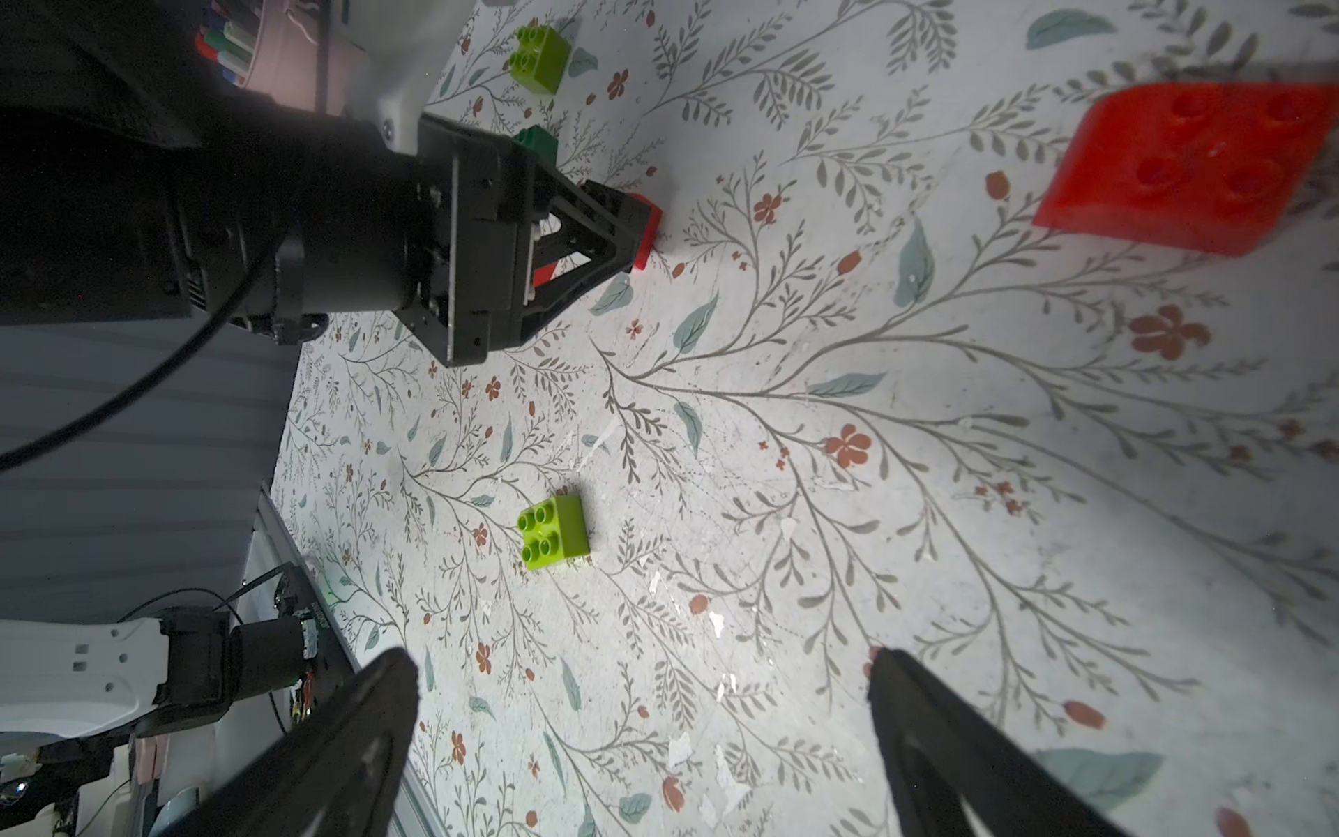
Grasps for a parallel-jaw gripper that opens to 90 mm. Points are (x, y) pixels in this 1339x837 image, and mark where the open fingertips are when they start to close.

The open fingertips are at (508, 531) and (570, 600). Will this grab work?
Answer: No

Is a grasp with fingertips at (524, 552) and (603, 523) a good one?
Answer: Yes

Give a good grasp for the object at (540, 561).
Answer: [[527, 504], [597, 583]]

